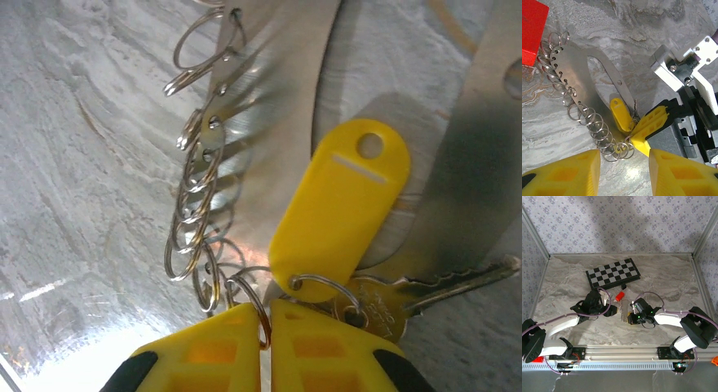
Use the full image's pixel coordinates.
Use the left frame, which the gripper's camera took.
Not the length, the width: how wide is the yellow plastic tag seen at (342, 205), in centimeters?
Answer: Around 2.2 cm
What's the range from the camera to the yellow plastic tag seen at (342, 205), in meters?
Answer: Around 0.078 m
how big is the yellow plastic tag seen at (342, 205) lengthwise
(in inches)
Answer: Around 1.9 in
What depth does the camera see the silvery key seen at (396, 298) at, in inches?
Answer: Around 3.0 in
